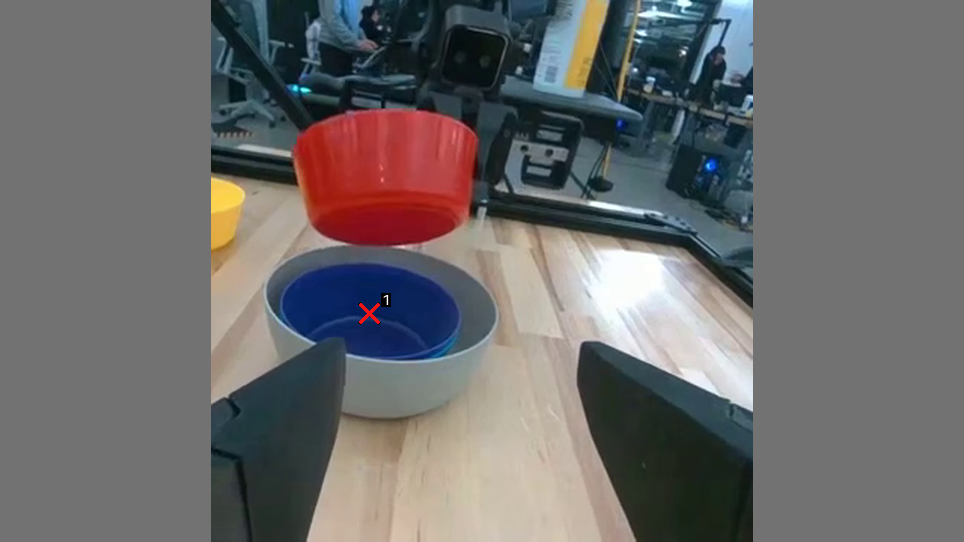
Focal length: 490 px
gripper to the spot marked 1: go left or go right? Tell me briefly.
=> Looks like left.
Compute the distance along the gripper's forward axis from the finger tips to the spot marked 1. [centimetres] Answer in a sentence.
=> The spot marked 1 is 25.2 cm ahead.
